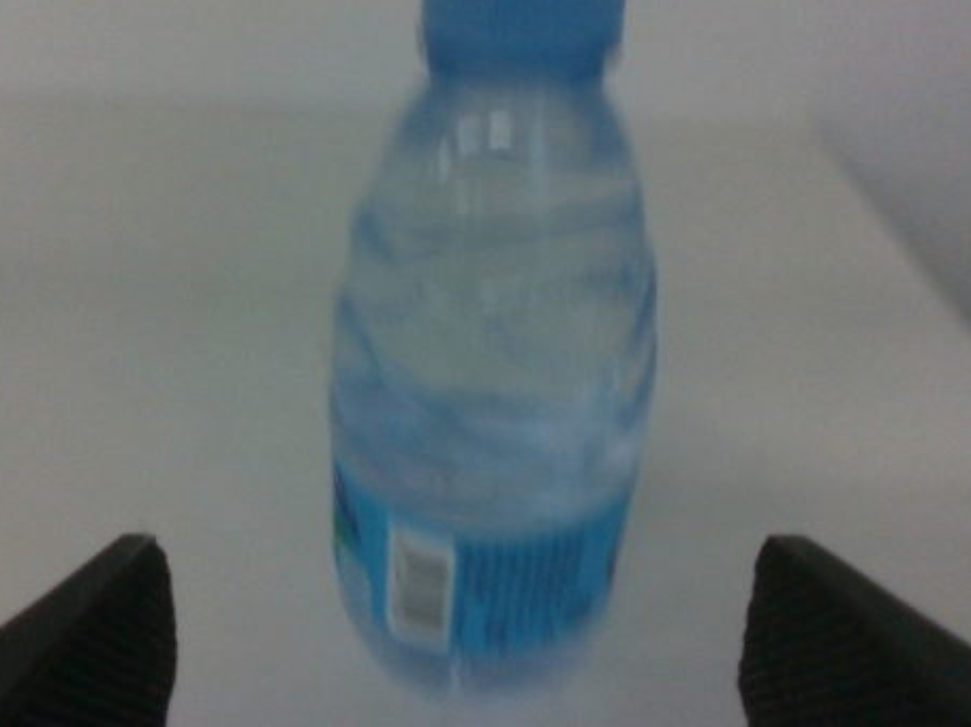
[request] what's the side-to-side gap from the fingers to the blue label
[m]
[reply] Right by 0.008 m.
[request] How far is it, along the gripper's heading, from the fingertips to the blue label in m?
[reply] Approximately 0.065 m.
